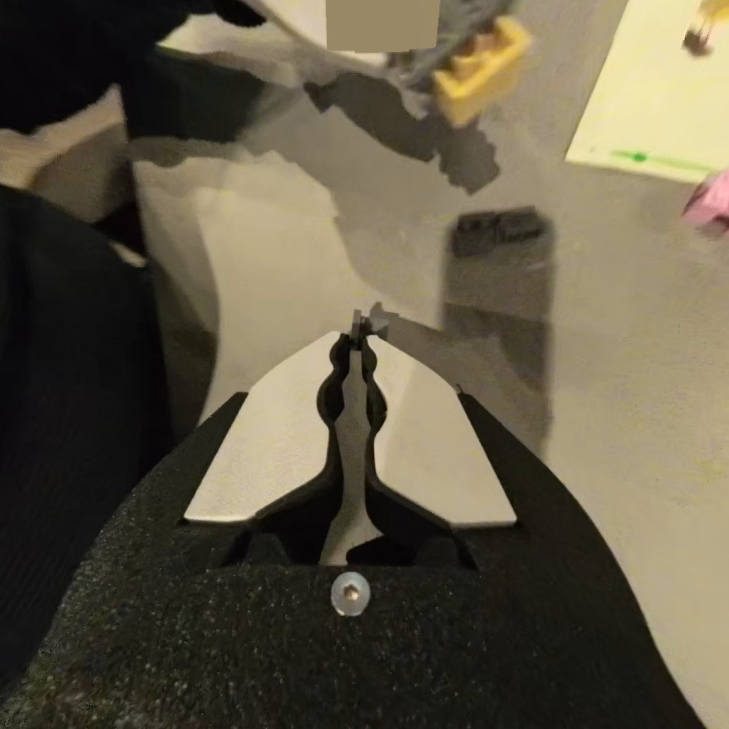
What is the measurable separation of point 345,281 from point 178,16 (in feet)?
0.61

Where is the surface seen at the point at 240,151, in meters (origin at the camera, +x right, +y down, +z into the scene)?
(-0.077, -0.133, 0.204)

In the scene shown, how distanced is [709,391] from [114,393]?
0.27 m

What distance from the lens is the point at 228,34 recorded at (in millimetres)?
214

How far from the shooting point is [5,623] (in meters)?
0.13

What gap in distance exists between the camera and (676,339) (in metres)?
0.14

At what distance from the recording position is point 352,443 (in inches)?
6.78

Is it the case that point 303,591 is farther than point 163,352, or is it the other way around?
point 163,352

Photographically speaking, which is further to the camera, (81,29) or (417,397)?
(81,29)

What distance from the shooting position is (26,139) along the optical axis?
0.34 meters

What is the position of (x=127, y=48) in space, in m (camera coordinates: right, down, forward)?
(-0.147, -0.196, 0.201)

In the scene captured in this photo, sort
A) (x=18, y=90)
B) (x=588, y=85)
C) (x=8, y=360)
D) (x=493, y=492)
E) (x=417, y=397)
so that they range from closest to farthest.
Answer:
(x=493, y=492), (x=417, y=397), (x=8, y=360), (x=588, y=85), (x=18, y=90)

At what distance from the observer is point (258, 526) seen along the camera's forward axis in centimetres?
6.2

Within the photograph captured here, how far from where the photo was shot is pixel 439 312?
0.549 ft

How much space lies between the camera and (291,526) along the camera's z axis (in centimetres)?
6.7

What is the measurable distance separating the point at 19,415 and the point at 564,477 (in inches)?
9.24

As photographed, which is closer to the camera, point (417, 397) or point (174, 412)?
point (417, 397)

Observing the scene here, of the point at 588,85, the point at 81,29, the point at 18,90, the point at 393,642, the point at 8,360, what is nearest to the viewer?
the point at 393,642

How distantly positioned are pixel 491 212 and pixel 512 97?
66 millimetres

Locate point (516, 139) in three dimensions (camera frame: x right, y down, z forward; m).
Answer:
(0.074, -0.111, 0.166)

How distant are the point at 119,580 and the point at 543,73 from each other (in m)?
0.24

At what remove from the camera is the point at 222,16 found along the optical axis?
11.6 centimetres

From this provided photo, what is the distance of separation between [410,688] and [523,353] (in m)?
0.14
